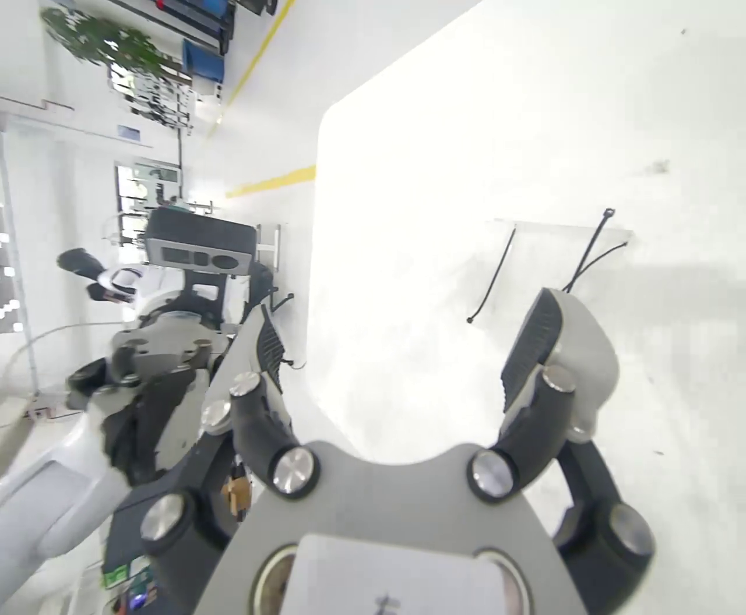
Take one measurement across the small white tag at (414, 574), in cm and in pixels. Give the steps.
True span ≈ 3.7 cm
Opposite edges: (291, 574), (501, 574)
Span in pixels = 501 − 291 = 210 px
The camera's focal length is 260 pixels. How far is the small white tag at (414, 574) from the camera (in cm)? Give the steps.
Distance = focal length × true span ÷ span in pixels = 260 × 3.7 ÷ 210 = 4.6 cm
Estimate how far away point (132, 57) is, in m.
3.527
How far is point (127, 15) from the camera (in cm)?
323.2
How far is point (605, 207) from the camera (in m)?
0.189
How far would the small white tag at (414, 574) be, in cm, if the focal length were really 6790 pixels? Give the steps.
Distance = focal length × true span ÷ span in pixels = 6790 × 3.7 ÷ 210 = 119.6 cm
